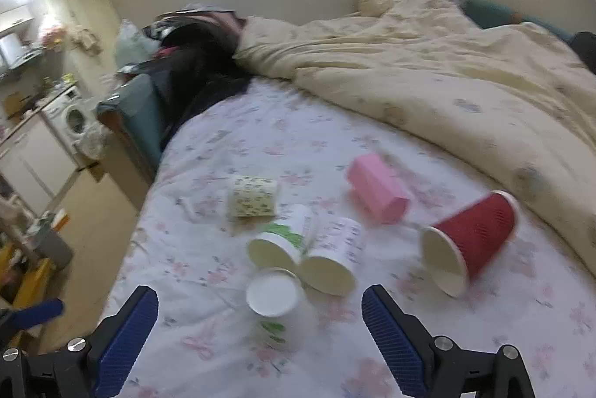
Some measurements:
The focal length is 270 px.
Query: If the camera image were flipped horizontally, on which side of the red cup seen at (458, 247) would the white paper cup seen at (332, 261) appear, right or left? Return JSON.
Result: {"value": "right"}
Query: To centre the red cup seen at (458, 247), which direction would be productive to pan, right or left? Return JSON.
Result: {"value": "right"}
Query: If the pink tumbler tows the green-print cup seen at (283, 239) behind it, which way is the pair heading in the image, right or left? Return JSON.
Result: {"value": "right"}
Query: Seen from the camera, does reaching the pink tumbler from its right put the hand between the green-print cup seen at (283, 239) and the pink tumbler? Return JSON.
Result: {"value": "no"}
